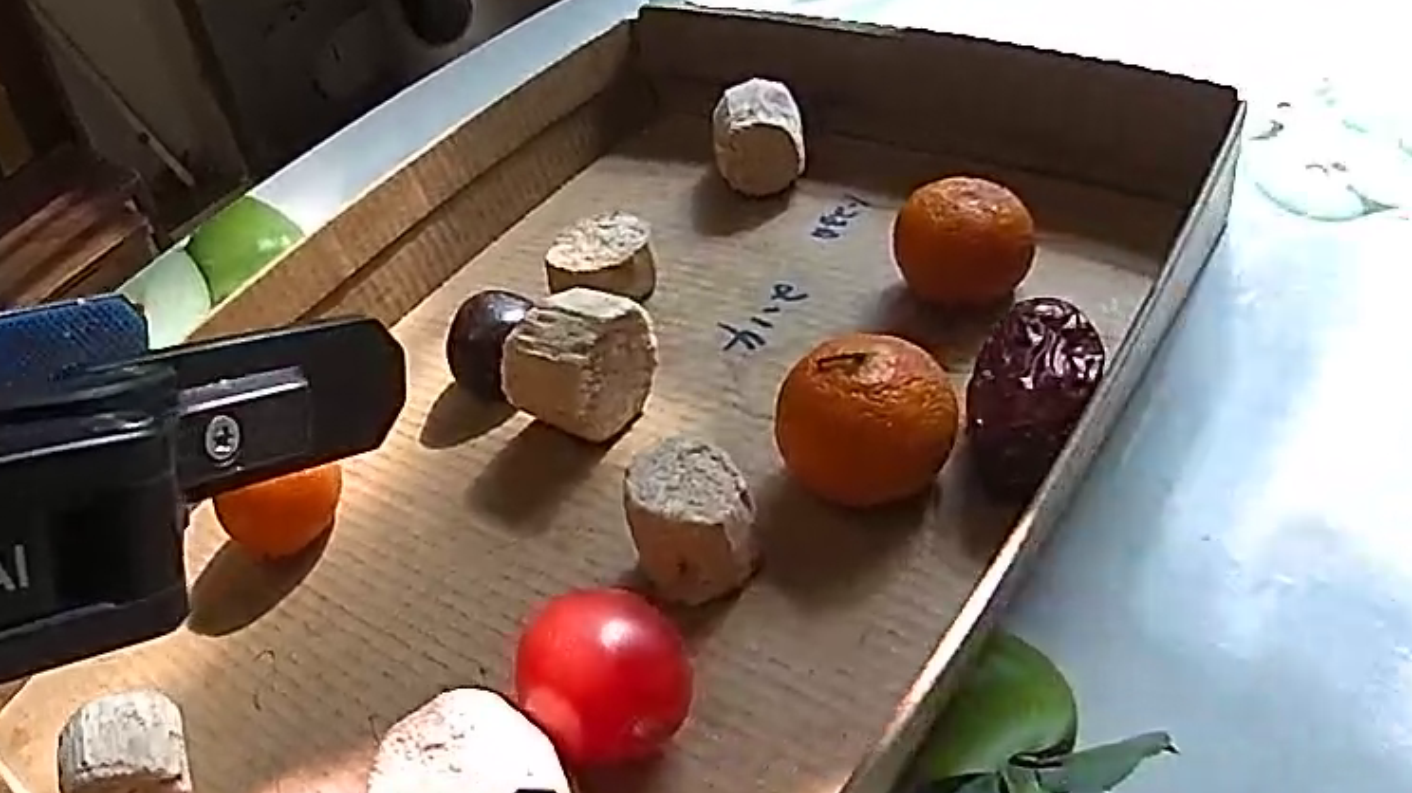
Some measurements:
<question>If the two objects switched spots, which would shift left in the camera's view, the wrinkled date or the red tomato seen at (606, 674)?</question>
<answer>the wrinkled date</answer>
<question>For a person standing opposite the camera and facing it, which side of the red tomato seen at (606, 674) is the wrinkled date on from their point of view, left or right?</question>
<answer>left</answer>
